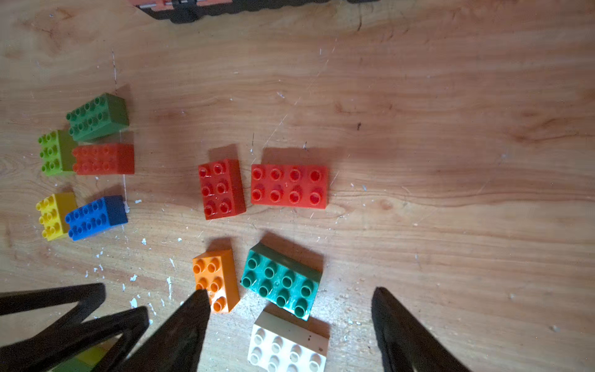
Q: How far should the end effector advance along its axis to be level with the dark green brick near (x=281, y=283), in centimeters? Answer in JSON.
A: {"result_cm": 5.3}
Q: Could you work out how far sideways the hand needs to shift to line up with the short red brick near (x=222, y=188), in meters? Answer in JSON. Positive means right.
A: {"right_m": -0.064}
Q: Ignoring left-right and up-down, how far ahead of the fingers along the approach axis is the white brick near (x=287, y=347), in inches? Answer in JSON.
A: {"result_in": 1.3}
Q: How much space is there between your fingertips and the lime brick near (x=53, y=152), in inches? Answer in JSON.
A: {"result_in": 13.3}
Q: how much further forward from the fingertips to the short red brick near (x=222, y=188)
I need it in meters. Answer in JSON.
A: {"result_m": 0.102}
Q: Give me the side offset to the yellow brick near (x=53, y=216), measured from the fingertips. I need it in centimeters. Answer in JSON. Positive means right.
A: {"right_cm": -29.8}
